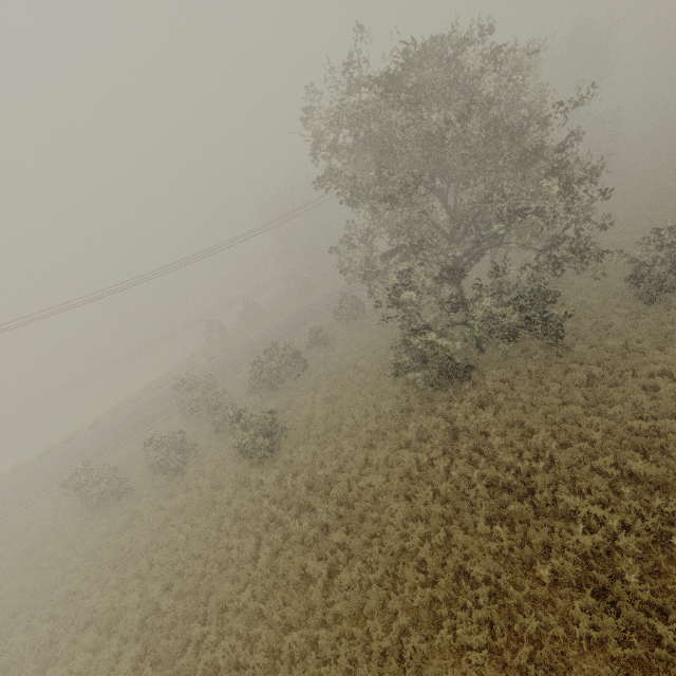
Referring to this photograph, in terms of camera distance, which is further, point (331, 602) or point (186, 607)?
point (186, 607)

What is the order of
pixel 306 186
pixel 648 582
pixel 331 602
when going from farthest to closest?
pixel 306 186, pixel 331 602, pixel 648 582

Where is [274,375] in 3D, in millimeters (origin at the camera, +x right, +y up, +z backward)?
(-4588, -2692, -24266)

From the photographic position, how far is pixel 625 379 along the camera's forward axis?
1319 centimetres

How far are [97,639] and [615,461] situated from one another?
61.9 feet

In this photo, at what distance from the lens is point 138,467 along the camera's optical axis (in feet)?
72.1

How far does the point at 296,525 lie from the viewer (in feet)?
42.2

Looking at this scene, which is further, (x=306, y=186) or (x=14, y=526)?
(x=306, y=186)

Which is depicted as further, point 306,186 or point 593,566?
point 306,186

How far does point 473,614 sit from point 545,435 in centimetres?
679

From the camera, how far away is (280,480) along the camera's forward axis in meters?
16.2

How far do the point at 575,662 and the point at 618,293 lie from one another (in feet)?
60.5

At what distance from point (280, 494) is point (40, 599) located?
11.5 meters

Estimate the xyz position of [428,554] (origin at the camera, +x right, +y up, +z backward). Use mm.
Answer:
(2795, -6685, -10461)

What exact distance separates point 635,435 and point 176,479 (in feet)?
69.8

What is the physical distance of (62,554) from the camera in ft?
55.4

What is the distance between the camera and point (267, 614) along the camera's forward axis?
10.8 m

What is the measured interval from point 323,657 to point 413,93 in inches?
666

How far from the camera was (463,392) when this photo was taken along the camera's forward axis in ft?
53.3

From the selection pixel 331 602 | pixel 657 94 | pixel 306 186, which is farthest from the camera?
pixel 657 94

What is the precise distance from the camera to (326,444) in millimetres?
17094

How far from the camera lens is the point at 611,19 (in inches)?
1324
